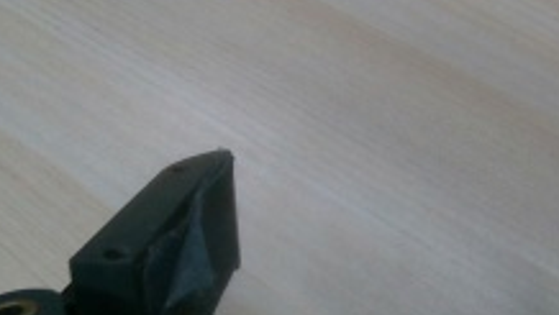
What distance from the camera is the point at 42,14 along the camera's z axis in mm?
173

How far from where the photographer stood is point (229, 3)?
16.6 cm

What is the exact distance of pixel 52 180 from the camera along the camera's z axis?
0.485 ft

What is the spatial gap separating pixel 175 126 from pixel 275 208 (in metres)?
0.04

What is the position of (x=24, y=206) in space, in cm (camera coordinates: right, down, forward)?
(-6.0, 1.2, 14.6)

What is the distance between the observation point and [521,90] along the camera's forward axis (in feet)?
0.47

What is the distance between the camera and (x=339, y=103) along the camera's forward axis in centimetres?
14.7

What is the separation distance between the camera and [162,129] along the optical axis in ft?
0.49

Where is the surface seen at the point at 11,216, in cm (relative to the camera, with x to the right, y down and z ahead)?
(-6.2, 1.4, 14.5)

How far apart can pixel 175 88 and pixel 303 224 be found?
52 mm

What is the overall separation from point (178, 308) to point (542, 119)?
0.11 m

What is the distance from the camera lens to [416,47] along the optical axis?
5.98 inches

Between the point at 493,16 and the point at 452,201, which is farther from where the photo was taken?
the point at 493,16

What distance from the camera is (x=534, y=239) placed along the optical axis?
4.88 inches

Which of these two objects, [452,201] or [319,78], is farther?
[319,78]

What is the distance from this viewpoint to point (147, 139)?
150mm

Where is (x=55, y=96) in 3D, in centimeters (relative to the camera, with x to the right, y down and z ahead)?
(-5.8, -1.6, 15.9)

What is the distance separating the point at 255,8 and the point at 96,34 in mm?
45

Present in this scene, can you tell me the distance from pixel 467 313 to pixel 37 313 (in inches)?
3.46

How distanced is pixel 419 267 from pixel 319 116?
4.7 cm

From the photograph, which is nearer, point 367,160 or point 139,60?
point 367,160
